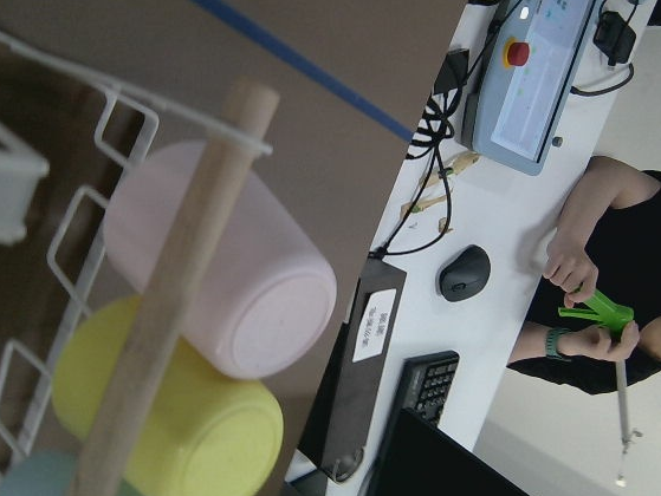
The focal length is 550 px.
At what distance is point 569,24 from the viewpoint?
759 millimetres

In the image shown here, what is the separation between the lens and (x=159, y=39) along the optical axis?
0.979 feet

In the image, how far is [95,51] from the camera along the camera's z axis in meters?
0.277

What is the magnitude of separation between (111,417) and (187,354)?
69mm

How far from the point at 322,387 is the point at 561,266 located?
1.743ft

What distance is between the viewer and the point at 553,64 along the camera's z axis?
767mm

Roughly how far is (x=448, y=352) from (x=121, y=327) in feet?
2.386

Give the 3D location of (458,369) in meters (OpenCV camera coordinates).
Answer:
(0.221, 0.210, 0.945)

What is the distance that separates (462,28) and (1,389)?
23.08 inches

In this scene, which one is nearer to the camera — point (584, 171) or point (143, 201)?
point (143, 201)

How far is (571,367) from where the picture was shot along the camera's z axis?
1.171 metres

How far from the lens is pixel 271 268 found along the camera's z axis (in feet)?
0.627

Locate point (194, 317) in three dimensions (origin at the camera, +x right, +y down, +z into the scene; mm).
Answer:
(-48, 24, 194)

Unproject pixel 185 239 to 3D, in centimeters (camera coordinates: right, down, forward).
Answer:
(-3.9, -0.2, 14.8)

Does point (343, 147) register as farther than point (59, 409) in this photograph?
Yes

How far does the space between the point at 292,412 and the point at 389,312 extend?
17.6 cm

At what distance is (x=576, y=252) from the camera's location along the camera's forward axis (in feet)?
3.081

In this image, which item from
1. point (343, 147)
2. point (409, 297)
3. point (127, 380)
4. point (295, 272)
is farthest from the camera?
point (409, 297)

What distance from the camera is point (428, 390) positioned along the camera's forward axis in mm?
851

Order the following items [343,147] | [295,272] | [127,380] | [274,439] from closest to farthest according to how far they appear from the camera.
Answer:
1. [127,380]
2. [295,272]
3. [274,439]
4. [343,147]

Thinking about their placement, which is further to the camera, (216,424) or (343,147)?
(343,147)

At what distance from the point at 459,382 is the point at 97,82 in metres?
0.833

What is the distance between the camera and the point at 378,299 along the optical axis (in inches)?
23.24
